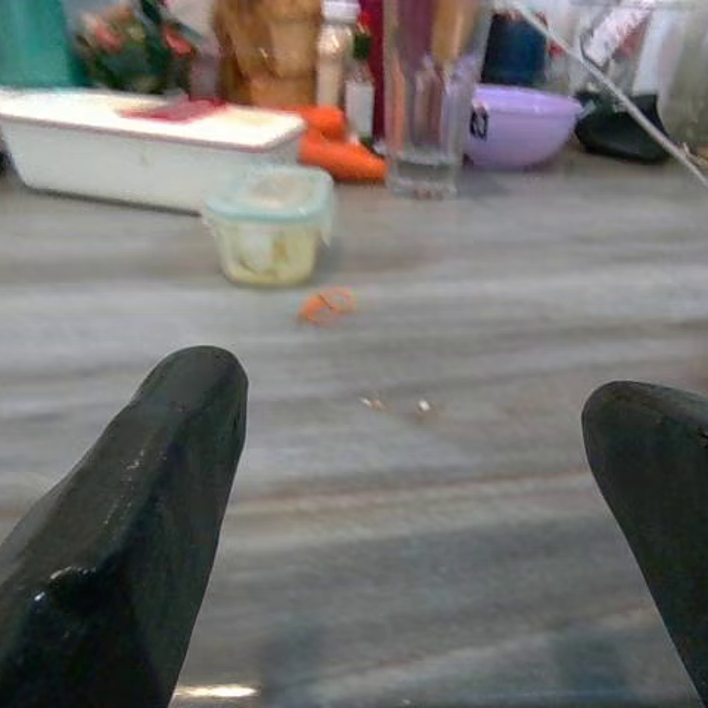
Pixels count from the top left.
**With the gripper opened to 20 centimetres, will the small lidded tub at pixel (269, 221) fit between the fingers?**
yep

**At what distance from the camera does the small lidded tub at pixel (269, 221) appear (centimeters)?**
30.6

